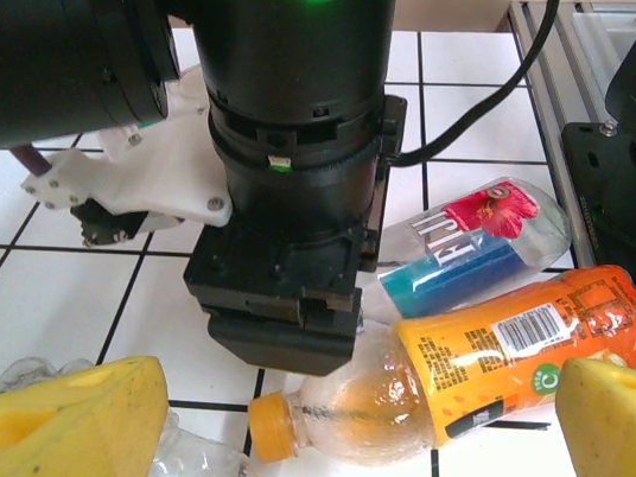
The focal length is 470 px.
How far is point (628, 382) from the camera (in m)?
0.079
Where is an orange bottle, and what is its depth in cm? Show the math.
Position in the image: (431, 379)
Endpoints: (433, 316), (472, 427)
Span in pixels = sqrt((472 - 433)**2 + (427 - 316)**2) = 118 px
Actual span ~ 5.3 cm
Distance = focal length * actual span / span in pixels = 470 * 5.3 / 118 = 21.1 cm
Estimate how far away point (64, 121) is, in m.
0.108
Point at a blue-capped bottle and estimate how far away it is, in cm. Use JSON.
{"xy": [459, 254], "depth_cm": 28.0}
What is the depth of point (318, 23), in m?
0.108
